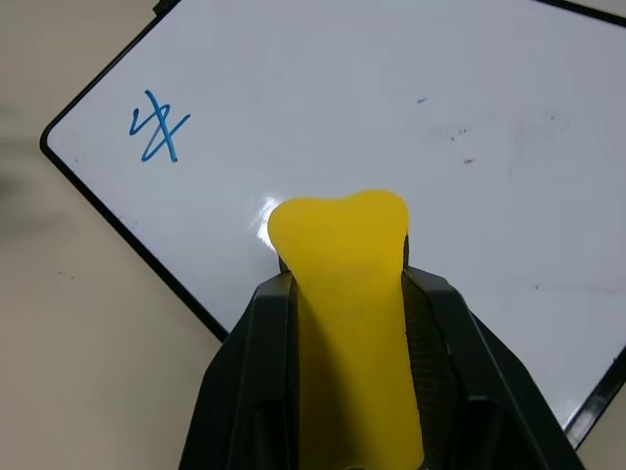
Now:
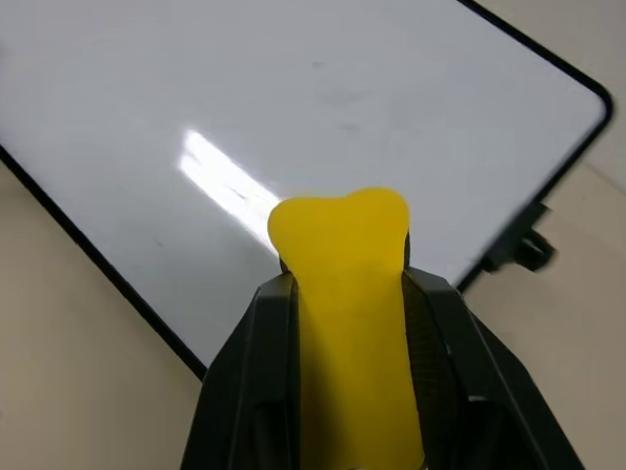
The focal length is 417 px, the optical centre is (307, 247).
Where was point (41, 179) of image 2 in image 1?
[153, 245]
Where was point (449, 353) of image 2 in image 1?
on the gripper
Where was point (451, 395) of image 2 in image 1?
on the gripper
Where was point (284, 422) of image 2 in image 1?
on the gripper
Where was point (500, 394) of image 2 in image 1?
on the gripper
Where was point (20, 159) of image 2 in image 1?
[133, 228]
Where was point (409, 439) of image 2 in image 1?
on the gripper
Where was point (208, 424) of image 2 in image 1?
on the gripper
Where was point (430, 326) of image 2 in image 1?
on the gripper
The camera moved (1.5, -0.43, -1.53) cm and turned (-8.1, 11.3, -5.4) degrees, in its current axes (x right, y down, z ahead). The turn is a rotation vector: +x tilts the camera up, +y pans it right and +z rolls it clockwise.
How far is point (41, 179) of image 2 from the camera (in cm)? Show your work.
Same point in image 1: (153, 245)
Lens distortion: small
Corrected for the turn = (153, 245) rotated by (8.1, -11.3, 5.4) degrees = (52, 162)
Parallax in y = 162 - 179 = -17 px
Pixels from centre = 162 - 247 = -85 px
Depth = (focal length * move down - pixels from centre * move ahead) / parallax = (417 * (-0.43) - (-85) * (-1.53)) / (-17) = (-179.31 - 130.05) / (-17) = -309.36 / (-17) = 18.2 cm
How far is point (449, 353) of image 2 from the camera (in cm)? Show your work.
Same point in image 1: it moves with the camera, so can't triangulate
Depth ~ 6.6 cm
